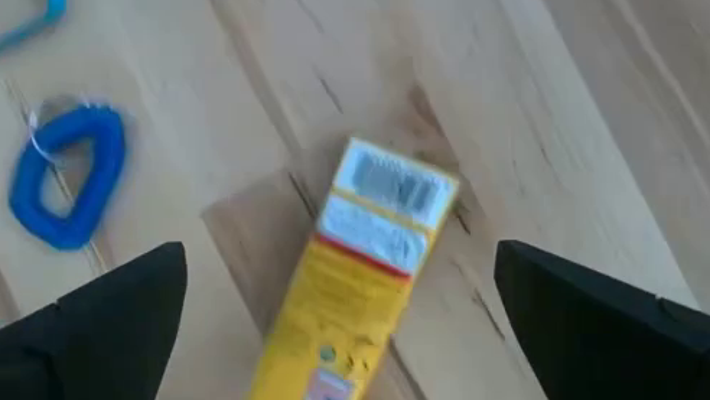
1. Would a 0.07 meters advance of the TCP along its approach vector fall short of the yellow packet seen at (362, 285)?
No
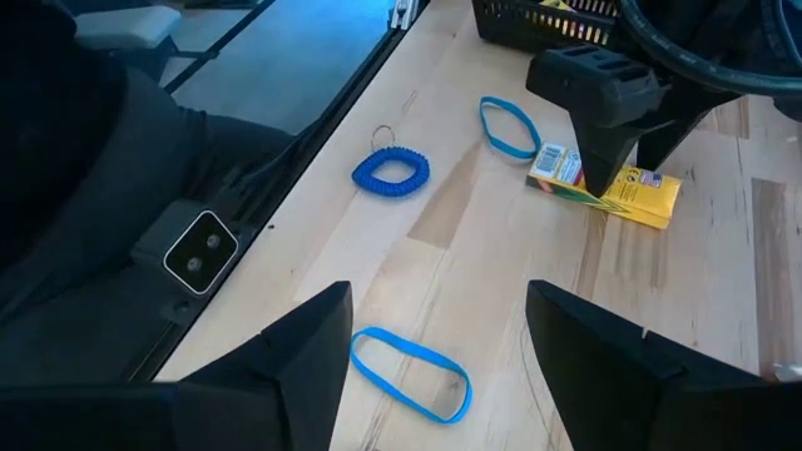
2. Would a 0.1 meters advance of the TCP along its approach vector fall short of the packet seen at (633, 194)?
Yes
